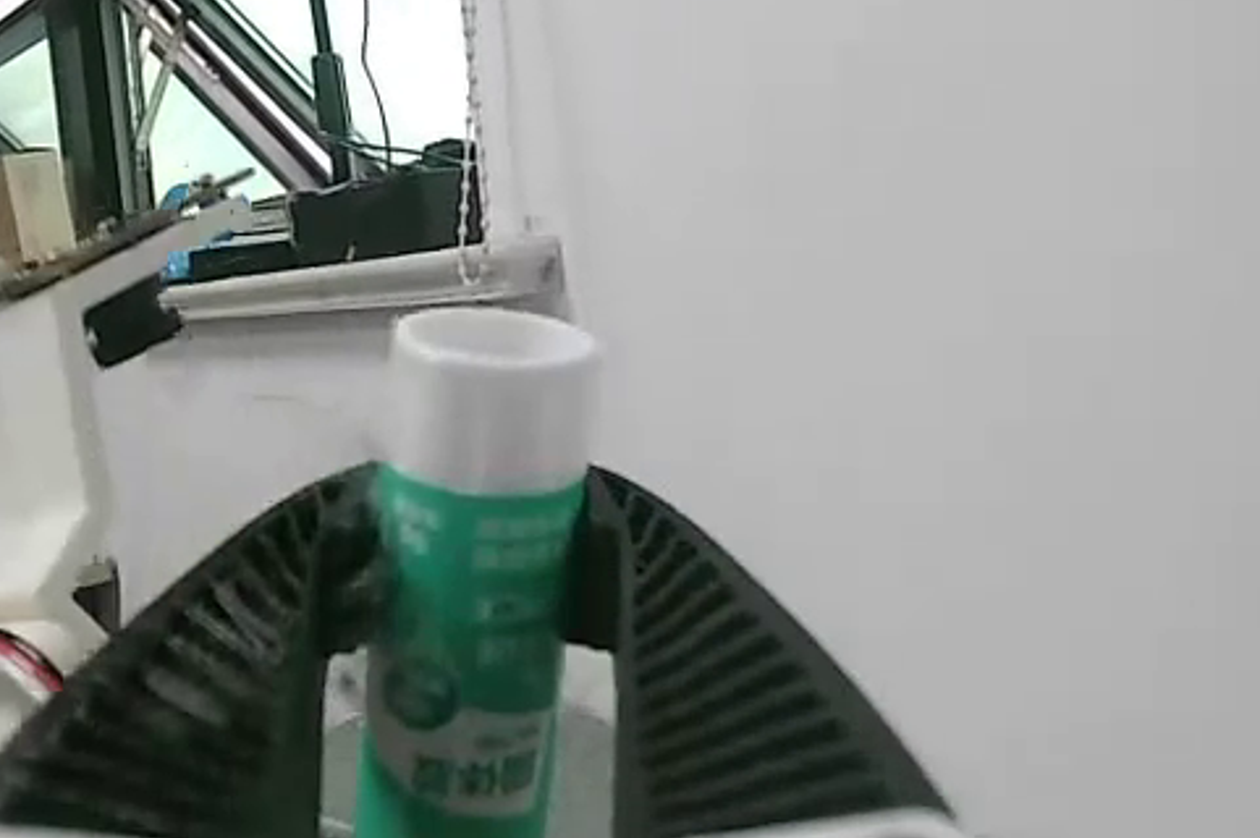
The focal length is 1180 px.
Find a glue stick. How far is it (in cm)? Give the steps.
Position in the image: (472, 580)
Opposite edges: (385, 591), (563, 605)
Size in the image = sqrt((563 - 385)^2 + (605 - 591)^2) = 179 px
True size: about 1.8 cm
Depth = focal length * true size / size in the image = 1180 * 1.8 / 179 = 11.9 cm
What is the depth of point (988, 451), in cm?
47.2
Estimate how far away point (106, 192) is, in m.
1.30
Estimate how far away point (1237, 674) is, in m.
0.41
